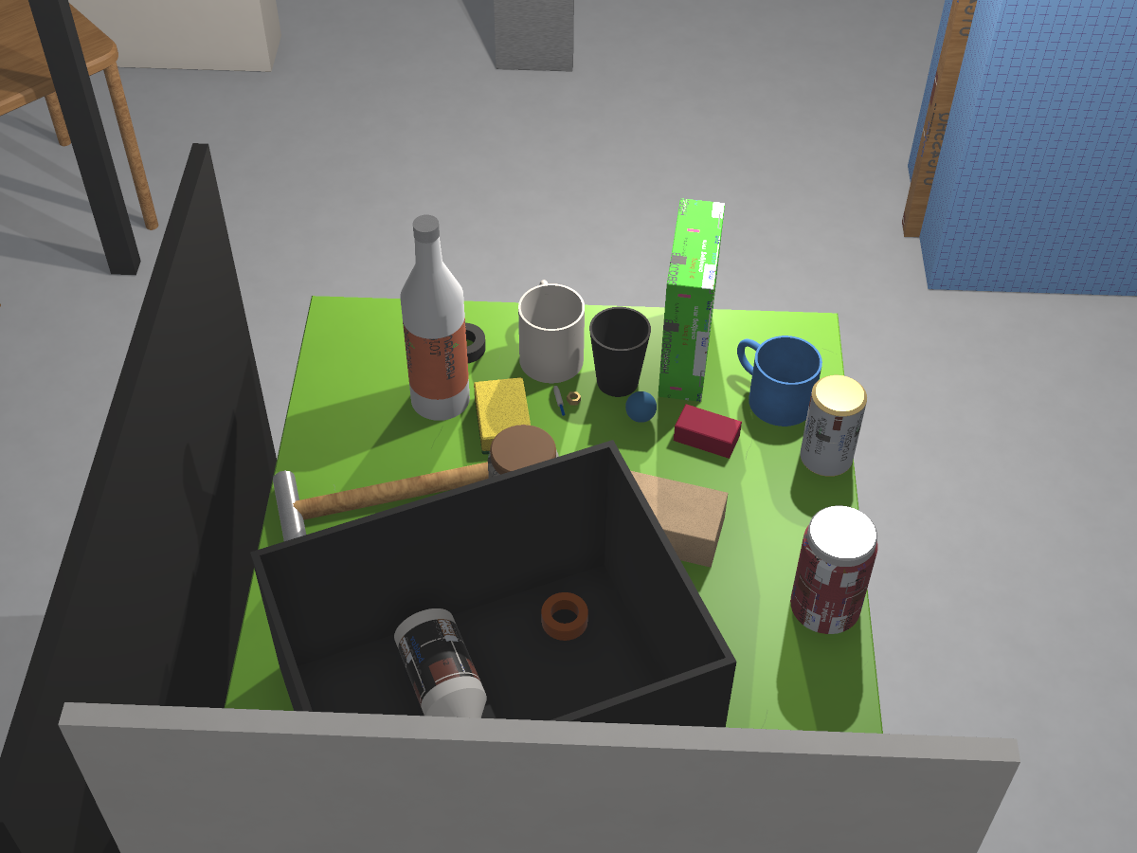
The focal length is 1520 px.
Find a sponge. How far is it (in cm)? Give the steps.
Location: (499, 408)
Edges: (478, 418), (528, 411)
Span in the image = √((528 − 478)² + (418 − 411)²) = 50 px
Actual span ≈ 6.3 cm
Depth = focal length × actual span ÷ span in the image = 1520 × 6.3 ÷ 50 = 191.5 cm
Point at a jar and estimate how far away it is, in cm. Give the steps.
Location: (834, 570)
Edges: (798, 562), (870, 577)
Span in the image = √((870 − 798)² + (577 − 562)²) = 74 px
Actual span ≈ 8.0 cm
Depth = focal length × actual span ÷ span in the image = 1520 × 8.0 ÷ 74 = 164.3 cm
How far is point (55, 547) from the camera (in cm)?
277.4
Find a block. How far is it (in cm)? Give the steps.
Location: (707, 431)
Edges: (677, 421), (737, 440)
Span in the image = √((737 − 677)² + (440 − 421)²) = 63 px
Actual span ≈ 7.8 cm
Depth = focal length × actual span ÷ span in the image = 1520 × 7.8 ÷ 63 = 188.2 cm
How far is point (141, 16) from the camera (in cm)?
359.5
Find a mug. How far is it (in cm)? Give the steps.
Location: (783, 367)
Edges: (777, 337), (786, 425)
Span in the image = √((786 − 777)² + (425 − 337)²) = 88 px
Actual span ≈ 11.5 cm
Depth = focal length × actual span ÷ span in the image = 1520 × 11.5 ÷ 88 = 198.6 cm
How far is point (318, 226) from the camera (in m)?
3.35
